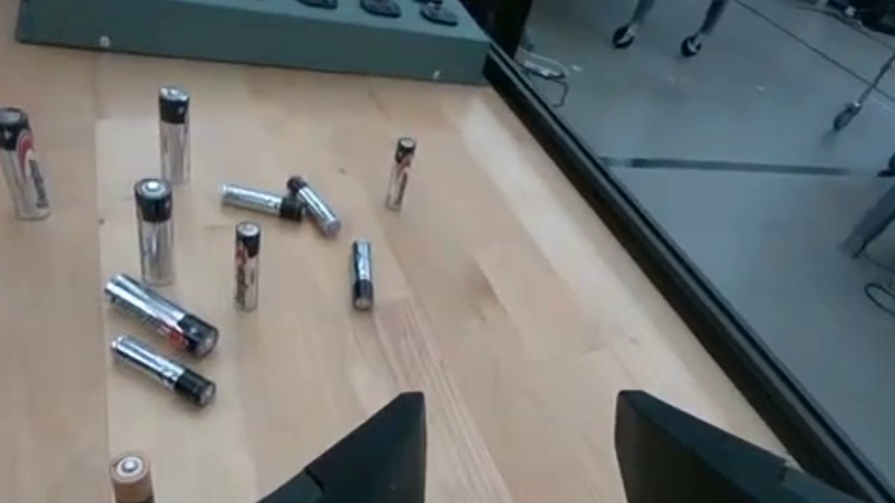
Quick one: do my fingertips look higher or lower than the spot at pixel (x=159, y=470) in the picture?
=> higher
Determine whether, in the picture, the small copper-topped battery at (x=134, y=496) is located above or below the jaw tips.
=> below
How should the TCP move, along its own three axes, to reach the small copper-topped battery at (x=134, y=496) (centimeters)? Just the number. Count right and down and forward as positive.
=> (-10.4, +5.7, +5.0)
